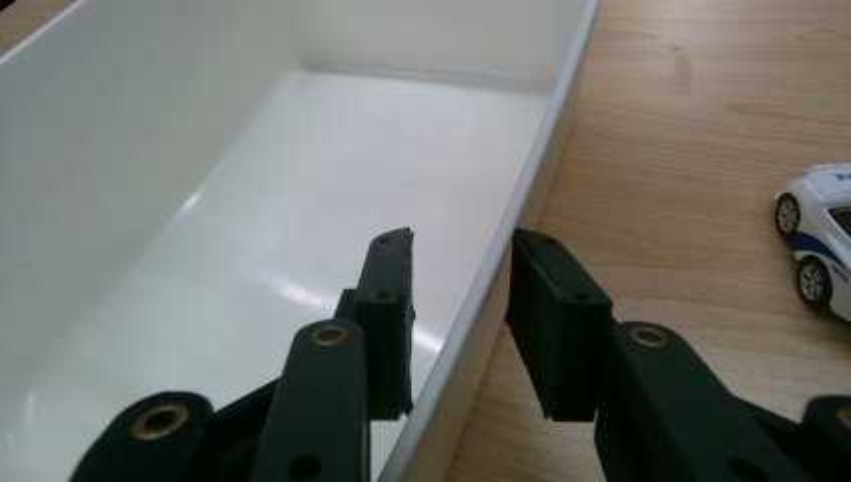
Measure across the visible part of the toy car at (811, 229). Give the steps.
Actual span ≈ 5.0 cm
Opposite edges: (811, 167), (811, 306)
Span in pixels = 306 - 167 = 139 px
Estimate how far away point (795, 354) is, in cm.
14.0
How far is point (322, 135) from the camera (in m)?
0.244
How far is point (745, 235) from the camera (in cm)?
16.6
